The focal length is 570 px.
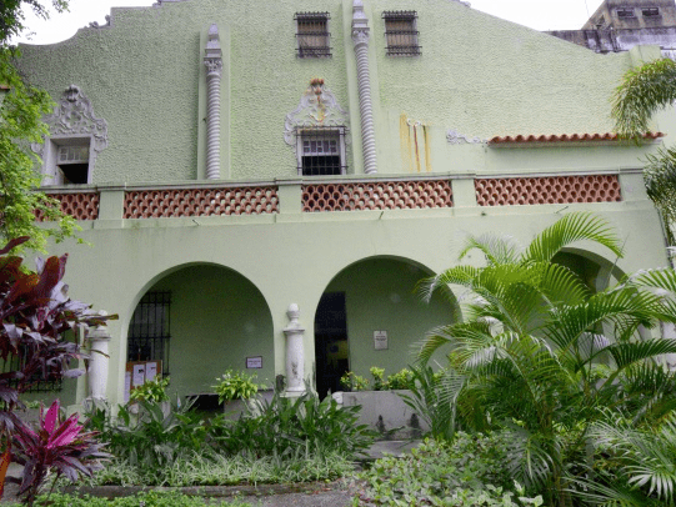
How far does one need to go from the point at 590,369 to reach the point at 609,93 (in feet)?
29.8

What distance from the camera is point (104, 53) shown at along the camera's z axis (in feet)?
36.8

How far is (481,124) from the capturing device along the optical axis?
11407 millimetres

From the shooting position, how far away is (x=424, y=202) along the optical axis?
894 centimetres

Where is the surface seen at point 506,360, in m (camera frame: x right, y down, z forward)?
(1.25, 0.80, 4.35)

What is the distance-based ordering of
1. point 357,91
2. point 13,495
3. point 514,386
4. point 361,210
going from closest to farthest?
point 514,386, point 13,495, point 361,210, point 357,91

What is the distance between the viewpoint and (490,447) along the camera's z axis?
15.4 ft

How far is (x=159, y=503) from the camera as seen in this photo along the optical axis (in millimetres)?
3980

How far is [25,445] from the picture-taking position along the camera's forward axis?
3.19m

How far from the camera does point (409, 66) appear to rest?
38.3ft

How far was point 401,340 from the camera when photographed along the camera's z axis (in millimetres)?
9873

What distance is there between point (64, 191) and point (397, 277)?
18.6ft

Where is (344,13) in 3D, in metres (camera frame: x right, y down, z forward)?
(0.11, -4.99, 11.82)

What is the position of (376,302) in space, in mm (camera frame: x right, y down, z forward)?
(662, 862, 10014)

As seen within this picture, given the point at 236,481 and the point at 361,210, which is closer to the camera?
the point at 236,481

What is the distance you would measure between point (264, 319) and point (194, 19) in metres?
6.51

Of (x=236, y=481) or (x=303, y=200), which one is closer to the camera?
(x=236, y=481)

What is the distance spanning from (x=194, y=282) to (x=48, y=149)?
161 inches

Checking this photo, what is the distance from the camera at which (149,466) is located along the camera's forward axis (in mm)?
5646

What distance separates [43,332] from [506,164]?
9.38 meters

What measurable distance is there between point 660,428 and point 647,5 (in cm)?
2076

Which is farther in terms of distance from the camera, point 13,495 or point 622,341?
point 13,495

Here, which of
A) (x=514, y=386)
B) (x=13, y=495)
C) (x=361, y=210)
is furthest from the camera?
(x=361, y=210)
